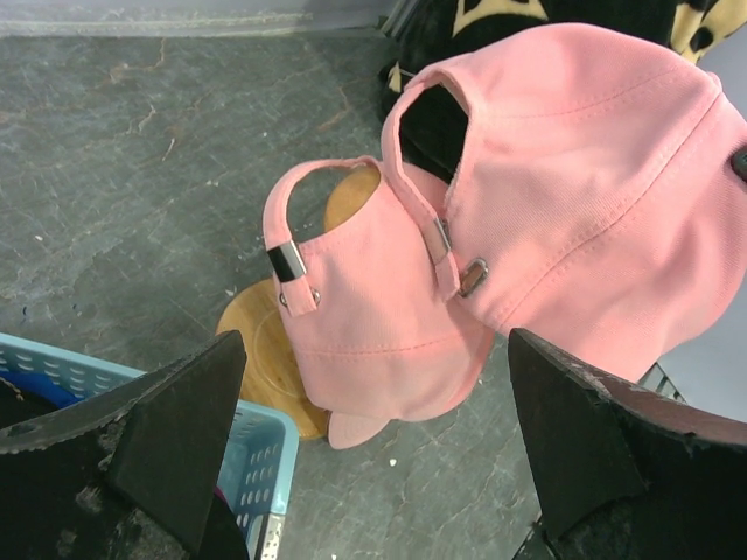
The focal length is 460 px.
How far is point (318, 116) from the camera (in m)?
0.614
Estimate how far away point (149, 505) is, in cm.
8.7
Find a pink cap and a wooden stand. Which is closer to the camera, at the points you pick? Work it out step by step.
Pink cap: pixel (385, 352), depth ≈ 25.0 cm
Wooden stand: pixel (271, 384), depth ≈ 38.8 cm
Compare the depths: 25.0 < 38.8
Closer to the camera: pink cap
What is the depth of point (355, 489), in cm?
40.7
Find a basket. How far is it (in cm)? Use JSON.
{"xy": [258, 466], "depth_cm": 33.8}
